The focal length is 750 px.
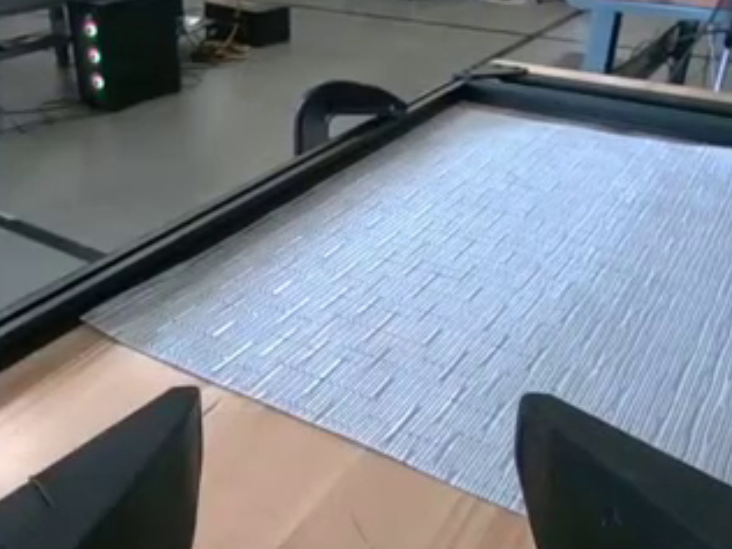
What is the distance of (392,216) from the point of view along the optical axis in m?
0.561

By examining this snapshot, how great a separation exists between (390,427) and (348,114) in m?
0.412

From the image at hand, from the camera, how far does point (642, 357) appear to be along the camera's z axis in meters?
0.410

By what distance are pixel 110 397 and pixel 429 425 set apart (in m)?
0.160

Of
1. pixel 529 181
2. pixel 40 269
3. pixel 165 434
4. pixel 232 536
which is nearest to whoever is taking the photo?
pixel 165 434

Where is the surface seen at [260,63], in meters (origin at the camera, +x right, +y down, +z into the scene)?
(-0.603, -1.189, 4.248)

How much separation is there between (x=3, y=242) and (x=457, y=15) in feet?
12.020

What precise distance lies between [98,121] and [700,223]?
3212 mm

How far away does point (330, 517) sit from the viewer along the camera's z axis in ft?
1.004

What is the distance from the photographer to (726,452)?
347mm

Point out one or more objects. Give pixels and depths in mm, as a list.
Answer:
- mat [577, 283]: 479 mm

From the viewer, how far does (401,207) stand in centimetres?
57.4

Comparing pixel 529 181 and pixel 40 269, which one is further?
pixel 40 269

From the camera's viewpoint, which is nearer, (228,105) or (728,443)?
(728,443)

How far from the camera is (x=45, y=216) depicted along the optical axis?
8.133ft

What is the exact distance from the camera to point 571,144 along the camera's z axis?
2.306 ft

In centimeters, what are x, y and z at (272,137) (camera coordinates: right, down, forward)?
(-40.3, -57.7, 318.2)

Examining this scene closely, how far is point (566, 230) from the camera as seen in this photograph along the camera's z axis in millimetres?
546
